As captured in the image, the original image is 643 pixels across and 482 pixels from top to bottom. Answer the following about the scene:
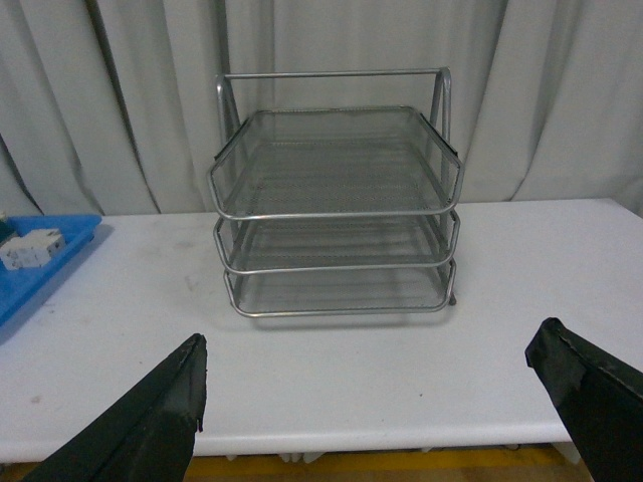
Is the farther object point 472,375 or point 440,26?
point 440,26

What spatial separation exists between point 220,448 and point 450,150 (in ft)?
1.289

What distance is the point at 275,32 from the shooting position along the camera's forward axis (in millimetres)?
600

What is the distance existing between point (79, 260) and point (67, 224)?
10.2 cm

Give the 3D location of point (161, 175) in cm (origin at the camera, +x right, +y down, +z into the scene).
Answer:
(-29.1, -12.8, 72.3)

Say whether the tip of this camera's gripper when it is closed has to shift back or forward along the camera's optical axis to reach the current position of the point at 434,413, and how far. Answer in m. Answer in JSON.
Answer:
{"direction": "forward", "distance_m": 0.281}

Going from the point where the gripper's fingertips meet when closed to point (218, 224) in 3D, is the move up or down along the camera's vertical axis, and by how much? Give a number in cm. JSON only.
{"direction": "up", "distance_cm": 4.6}

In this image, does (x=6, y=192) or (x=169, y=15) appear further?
(x=6, y=192)

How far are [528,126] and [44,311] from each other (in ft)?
2.620

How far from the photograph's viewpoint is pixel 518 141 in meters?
0.696

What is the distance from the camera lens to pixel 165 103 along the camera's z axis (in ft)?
2.143

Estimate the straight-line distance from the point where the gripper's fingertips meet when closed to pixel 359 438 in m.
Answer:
0.309

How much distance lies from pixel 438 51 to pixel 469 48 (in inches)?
1.95

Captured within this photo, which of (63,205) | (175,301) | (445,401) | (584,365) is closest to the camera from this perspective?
(584,365)

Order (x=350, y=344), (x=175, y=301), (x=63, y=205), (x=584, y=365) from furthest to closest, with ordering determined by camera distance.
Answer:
(x=63, y=205), (x=175, y=301), (x=350, y=344), (x=584, y=365)

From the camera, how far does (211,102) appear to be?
642 millimetres

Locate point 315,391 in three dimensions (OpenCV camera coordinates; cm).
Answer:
(-0.6, 14.9, 40.8)

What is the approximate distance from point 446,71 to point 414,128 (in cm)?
11.9

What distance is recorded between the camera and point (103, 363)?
0.452 meters

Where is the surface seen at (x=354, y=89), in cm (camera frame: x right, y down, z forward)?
(5.3, -25.6, 65.4)

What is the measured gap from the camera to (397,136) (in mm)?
700

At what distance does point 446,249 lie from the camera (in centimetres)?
46.3

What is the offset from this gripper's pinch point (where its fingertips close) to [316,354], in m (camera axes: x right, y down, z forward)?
(-0.013, 0.100, 0.350)

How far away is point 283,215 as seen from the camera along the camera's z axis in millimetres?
404

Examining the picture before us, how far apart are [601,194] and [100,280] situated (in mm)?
883

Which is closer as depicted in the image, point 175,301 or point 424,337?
point 424,337

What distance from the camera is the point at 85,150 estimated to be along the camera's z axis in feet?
2.264
